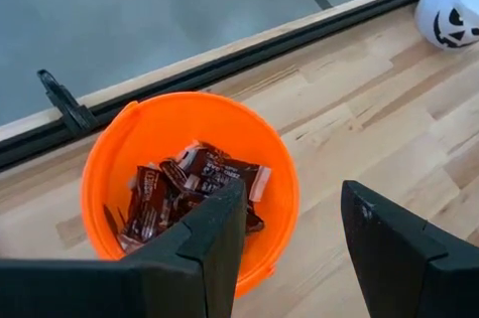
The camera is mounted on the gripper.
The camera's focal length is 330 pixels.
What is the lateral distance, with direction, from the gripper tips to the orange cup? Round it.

0.10 m to the left.

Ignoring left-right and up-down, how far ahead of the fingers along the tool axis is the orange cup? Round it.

0.16 m.

